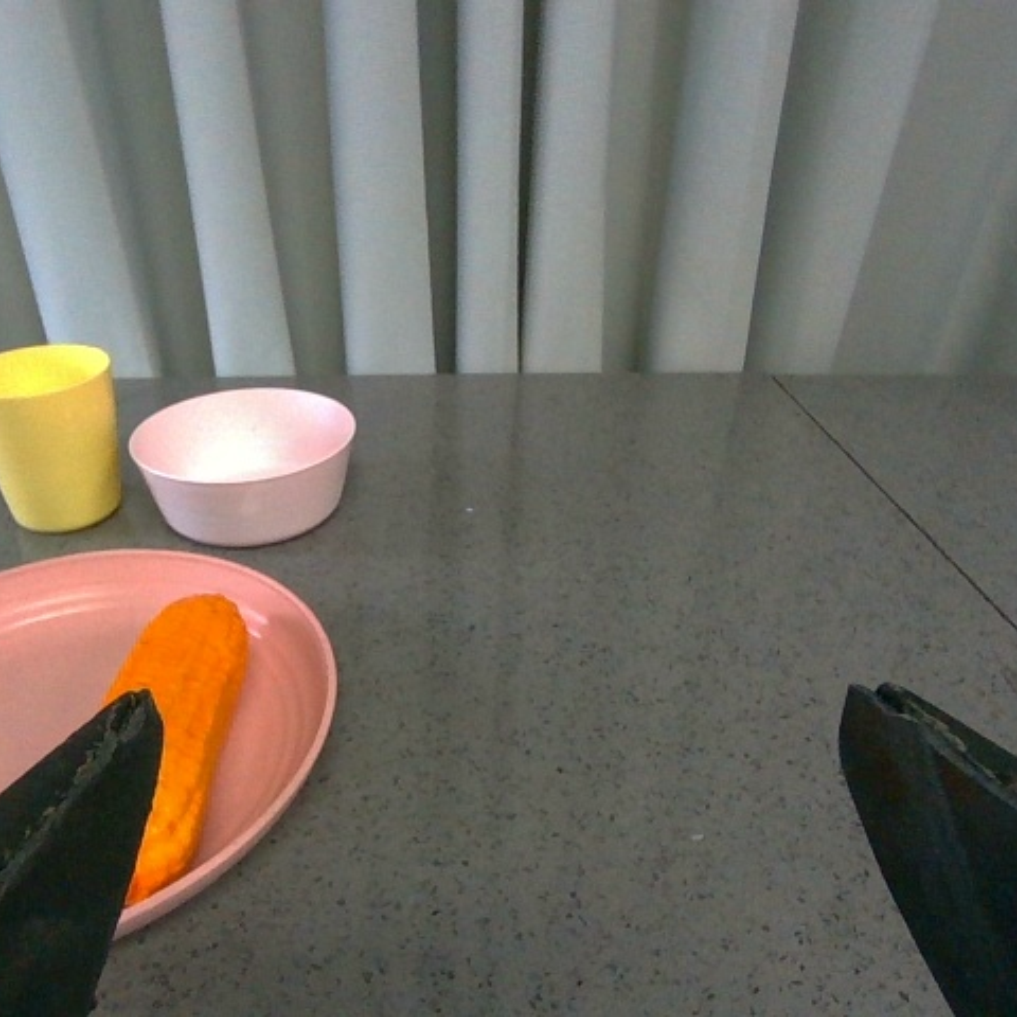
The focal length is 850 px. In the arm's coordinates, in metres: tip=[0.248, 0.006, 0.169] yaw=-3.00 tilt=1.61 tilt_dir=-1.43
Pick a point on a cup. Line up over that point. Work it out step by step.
Cup: pixel (37, 403)
Spot straight below the gripper: below the picture
Gap right in the picture ≈ -0.189 m
Gap up in the picture ≈ 0.304 m
Picture right, in the arm's axes = (cos(yaw), sin(yaw)) = (cos(-3.00), sin(-3.00)) = (-0.990, -0.141)
Picture up, in the arm's axes = (-sin(yaw), cos(yaw)) = (0.141, -0.990)
Move = gap right × picture right + gap up × picture up = -0.189 × (-0.990, -0.141) + 0.304 × (0.141, -0.990) = (0.230, -0.274) m
New position = tip + move = (0.248, 0.006) + (0.230, -0.274) = (0.478, -0.268) m
Distance to move = √(0.230² + (-0.274)²) = 0.358 m
Lined up before moving (within 0.02 m)? 0.358 ≥ 0.02, so no
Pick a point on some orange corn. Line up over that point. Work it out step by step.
Orange corn: pixel (187, 657)
Spot straight below the gripper: below the picture
Gap right in the picture ≈ -0.091 m
Gap up in the picture ≈ 0.168 m
Picture right, in the arm's axes = (cos(yaw), sin(yaw)) = (cos(-3.00), sin(-3.00)) = (-0.990, -0.141)
Picture up, in the arm's axes = (-sin(yaw), cos(yaw)) = (0.141, -0.990)
Move = gap right × picture right + gap up × picture up = -0.091 × (-0.990, -0.141) + 0.168 × (0.141, -0.990) = (0.114, -0.153) m
New position = tip + move = (0.248, 0.006) + (0.114, -0.153) = (0.362, -0.147) m
Distance to move = √(0.114² + (-0.153)²) = 0.191 m
Lined up before moving (within 0.02 m)? 0.191 ≥ 0.02, so no
